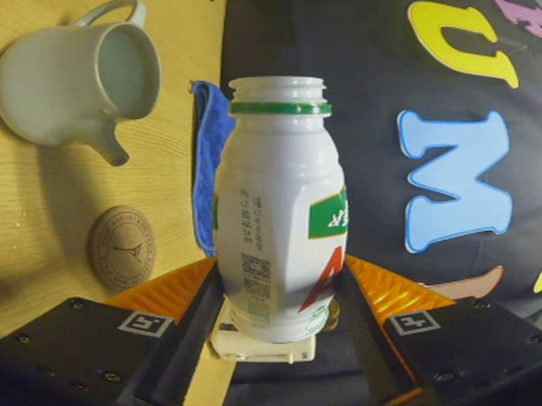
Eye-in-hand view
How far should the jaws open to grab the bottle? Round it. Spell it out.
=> five centimetres
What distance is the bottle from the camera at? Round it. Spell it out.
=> ten centimetres
